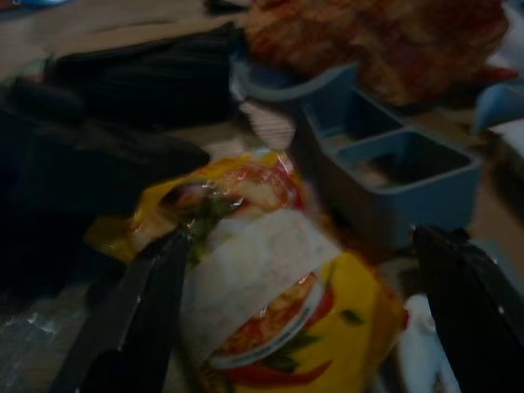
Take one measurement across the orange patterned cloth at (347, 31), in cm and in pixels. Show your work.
True size ~ 13.8 cm
Edges: (247, 31), (504, 31)
Size in pixels = 504 - 247 = 257 px
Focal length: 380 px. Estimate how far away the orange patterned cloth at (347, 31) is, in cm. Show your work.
Depth = focal length * true size / size in pixels = 380 * 13.8 / 257 = 20.4 cm
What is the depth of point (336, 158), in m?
0.16
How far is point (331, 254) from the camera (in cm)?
12.2
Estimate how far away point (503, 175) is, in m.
0.18
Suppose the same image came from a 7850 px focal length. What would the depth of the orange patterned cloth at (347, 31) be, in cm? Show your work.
Depth = focal length * true size / size in pixels = 7850 * 13.8 / 257 = 421.5 cm
